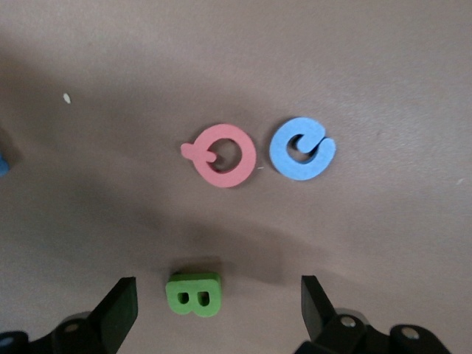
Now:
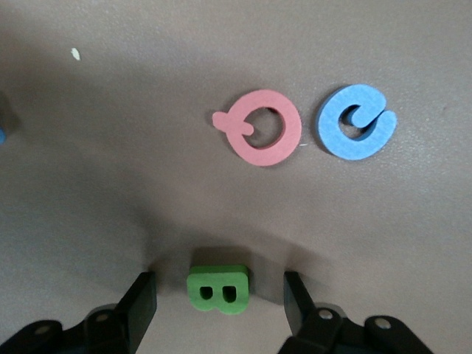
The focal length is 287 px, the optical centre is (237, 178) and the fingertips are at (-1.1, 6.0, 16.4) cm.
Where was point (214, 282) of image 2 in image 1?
[190, 288]
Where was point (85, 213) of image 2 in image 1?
[77, 231]
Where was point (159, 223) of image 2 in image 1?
[141, 238]
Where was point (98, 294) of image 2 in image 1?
[90, 302]
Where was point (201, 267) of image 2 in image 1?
[178, 275]
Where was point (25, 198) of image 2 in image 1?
[25, 219]
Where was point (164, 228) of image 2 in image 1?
[146, 242]
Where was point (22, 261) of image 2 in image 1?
[23, 274]
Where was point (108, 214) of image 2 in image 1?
[98, 231]
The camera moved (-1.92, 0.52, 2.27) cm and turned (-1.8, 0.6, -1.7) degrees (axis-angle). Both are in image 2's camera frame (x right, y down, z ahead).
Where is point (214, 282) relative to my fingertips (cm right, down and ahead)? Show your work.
In image 1: (190, 288)
Lens distortion: small
Corrected for the turn = (190, 288) rotated by (1.8, -0.6, 1.7) degrees = (184, 277)
Parallax in x = 184 - 214 = -30 px
Pixels from centre = 184 - 237 = -53 px
Depth = (focal length * move right - pixels from centre * move ahead) / parallax = (287 * (-1.92) - (-53) * 2.27) / (-30) = (-551.04 - (-120.31)) / (-30) = -430.73 / (-30) = 14.4 cm
Right of the camera = (x - centre x) * depth / focal length = (214 - 237) * 14.4 / 287 = -1.2 cm
Down from the camera = (y - centre y) * depth / focal length = (282 - 178) * 14.4 / 287 = 5.2 cm
Offset = (right, down, depth) - fingertips = (-1.2, 5.2, 14.4) - (-1.1, 6.0, 16.4) = (-0.1, -0.8, -2.0) cm
Between the fingers? yes
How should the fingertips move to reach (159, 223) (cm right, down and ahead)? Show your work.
In image 1: (141, 238)
Lens distortion: small
Corrected for the turn = (141, 238) rotated by (1.8, -0.6, 1.7) degrees = (137, 226)
Parallax in x = 137 - 159 = -22 px
Pixels from centre = 137 - 237 = -100 px
Depth = (focal length * move right - pixels from centre * move ahead) / parallax = (287 * (-1.92) - (-100) * 2.27) / (-22) = (-551.04 - (-227)) / (-22) = -324.04 / (-22) = 14.7 cm
Right of the camera = (x - centre x) * depth / focal length = (159 - 237) * 14.7 / 287 = -4.0 cm
Down from the camera = (y - centre y) * depth / focal length = (223 - 178) * 14.7 / 287 = 2.3 cm
Offset = (right, down, depth) - fingertips = (-4.0, 2.3, 14.7) - (-1.1, 6.0, 16.4) = (-2.9, -3.7, -1.7) cm
Between the fingers? no
